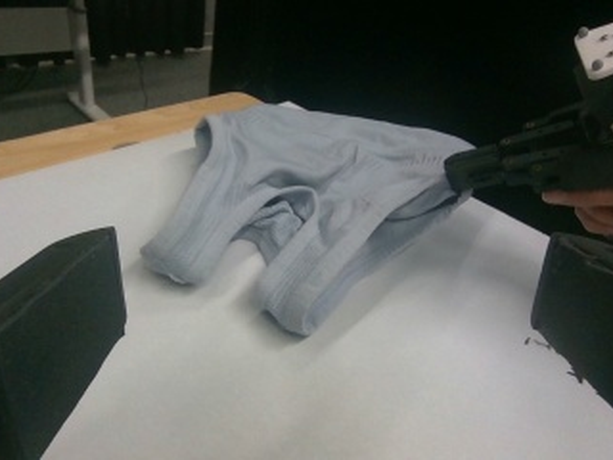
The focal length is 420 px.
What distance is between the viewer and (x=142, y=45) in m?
2.248

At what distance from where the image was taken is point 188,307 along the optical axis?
0.287m

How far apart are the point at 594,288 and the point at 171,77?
239.6 cm

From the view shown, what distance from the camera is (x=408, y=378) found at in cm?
28.4

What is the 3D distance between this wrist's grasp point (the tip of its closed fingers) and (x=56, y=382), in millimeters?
68

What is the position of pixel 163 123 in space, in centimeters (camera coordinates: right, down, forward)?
(-18.3, -13.6, 52.5)

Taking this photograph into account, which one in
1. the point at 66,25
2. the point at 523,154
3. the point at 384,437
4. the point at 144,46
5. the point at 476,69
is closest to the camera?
the point at 384,437

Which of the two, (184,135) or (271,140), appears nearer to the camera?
(271,140)

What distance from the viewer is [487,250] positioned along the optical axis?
42.6 cm

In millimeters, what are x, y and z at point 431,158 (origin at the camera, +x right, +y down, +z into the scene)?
(131, -75, 441)

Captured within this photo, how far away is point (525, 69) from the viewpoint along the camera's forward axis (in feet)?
2.502

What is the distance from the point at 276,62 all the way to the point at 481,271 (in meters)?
1.094

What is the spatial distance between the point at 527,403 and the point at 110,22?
7.841ft

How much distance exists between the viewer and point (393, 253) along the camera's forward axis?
1.155 feet

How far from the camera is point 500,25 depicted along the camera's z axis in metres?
0.771

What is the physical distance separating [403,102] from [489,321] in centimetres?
73.3

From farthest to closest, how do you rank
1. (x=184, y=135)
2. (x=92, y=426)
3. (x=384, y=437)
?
(x=184, y=135)
(x=384, y=437)
(x=92, y=426)

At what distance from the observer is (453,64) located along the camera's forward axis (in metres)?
0.861

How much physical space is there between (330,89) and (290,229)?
87.6 cm

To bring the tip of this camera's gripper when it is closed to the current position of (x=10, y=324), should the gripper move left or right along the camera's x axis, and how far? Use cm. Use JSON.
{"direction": "left", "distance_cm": 4.6}

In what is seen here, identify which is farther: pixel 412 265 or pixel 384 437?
pixel 412 265

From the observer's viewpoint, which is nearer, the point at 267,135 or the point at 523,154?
the point at 523,154

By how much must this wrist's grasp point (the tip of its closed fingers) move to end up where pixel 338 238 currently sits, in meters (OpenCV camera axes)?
(0.018, -0.001, 0.195)

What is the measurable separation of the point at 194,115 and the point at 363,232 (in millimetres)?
357

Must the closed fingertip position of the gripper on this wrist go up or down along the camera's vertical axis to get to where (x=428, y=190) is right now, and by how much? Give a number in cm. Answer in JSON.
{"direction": "up", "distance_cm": 4.0}

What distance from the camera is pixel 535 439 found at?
26.9 cm

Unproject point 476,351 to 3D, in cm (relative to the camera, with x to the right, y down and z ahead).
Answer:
(12.7, 9.1, 31.7)
